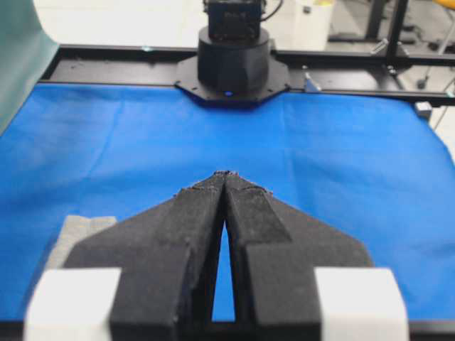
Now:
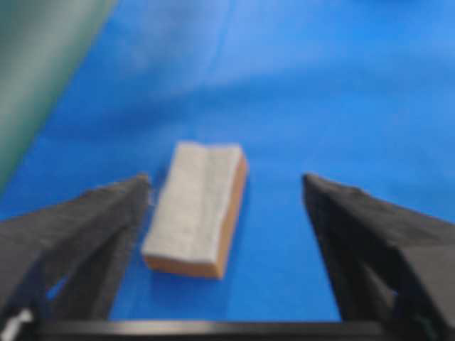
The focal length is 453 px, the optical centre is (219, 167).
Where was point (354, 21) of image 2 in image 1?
[206, 135]
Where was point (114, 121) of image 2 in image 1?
[13, 203]
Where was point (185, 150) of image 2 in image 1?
[71, 220]
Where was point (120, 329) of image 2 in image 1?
moved
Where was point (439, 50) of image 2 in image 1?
[262, 154]
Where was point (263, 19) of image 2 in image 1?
[139, 131]
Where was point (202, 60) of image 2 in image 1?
[89, 159]
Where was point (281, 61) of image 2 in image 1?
[151, 160]
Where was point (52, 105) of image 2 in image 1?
out of view
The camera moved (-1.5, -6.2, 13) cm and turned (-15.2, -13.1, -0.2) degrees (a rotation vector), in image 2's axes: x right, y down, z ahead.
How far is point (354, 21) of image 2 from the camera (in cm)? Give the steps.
In image 1: (206, 135)
Lens distortion: small
With the camera's turn undone = (206, 135) rotated by (15.2, 13.1, 0.2) degrees = (314, 6)
Shift in x = 314 - 354 = -40 px
Pixels from centre = 314 - 219 = 95 px
Depth = (focal length * move right - pixels from centre * move ahead) / shift = (453 * (-1.5) - 95 * 13) / (-40) = (-679.5 - 1235) / (-40) = -1914.5 / (-40) = 47.9 cm
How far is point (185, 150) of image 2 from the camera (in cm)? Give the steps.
In image 1: (71, 220)
Lens distortion: small
With the camera's turn undone = (71, 220) rotated by (15.2, 13.1, 0.2) degrees = (180, 99)
Shift in y = 99 - 150 = -51 px
Pixels from centre = 99 - 167 = -68 px
Depth = (focal length * move down - pixels from centre * move ahead) / shift = (453 * (-6.2) - (-68) * 13) / (-51) = (-2808.6 - (-884)) / (-51) = -1924.6 / (-51) = 37.7 cm
